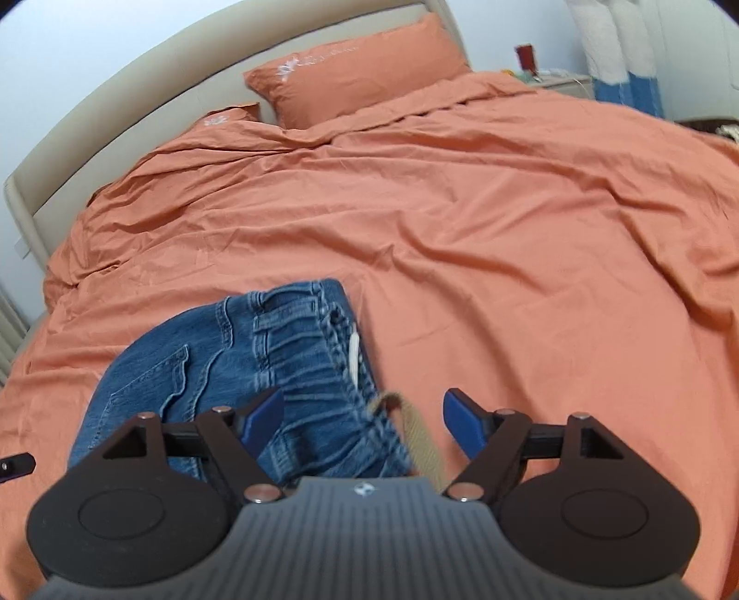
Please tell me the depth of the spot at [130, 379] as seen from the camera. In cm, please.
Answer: 27.7 centimetres
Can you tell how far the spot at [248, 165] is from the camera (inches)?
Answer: 28.7 inches
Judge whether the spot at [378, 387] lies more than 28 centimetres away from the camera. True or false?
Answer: false
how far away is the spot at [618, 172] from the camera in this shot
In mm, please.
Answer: 284 millimetres
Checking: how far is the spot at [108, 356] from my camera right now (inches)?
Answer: 15.0 inches
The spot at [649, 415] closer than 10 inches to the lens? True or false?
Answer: true
